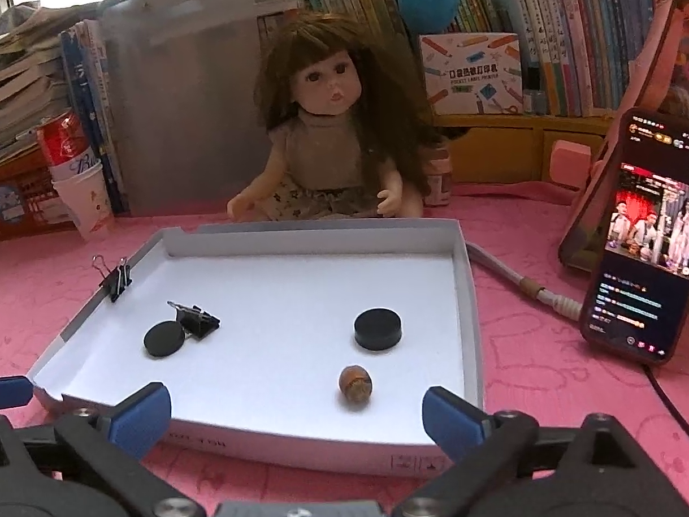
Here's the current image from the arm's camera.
Operator: How must the brown nut near (354, 379) translate in the camera frame (left/right, up/down, forward/back) to arrive where the phone near (651, 231) is?
Robot: right: 204 mm, then up: 92 mm, then back: 38 mm
Operator: Is the black round puck near (378, 328) too wide to fit in a gripper that opens to 70 mm?
Robot: no
Operator: Toward the black round puck near (378, 328), how far does the phone near (651, 231) need to go in each camera direction: left/right, up/down, forward/back?
Robot: left: 181 mm, then down: 66 mm, then forward: 81 mm
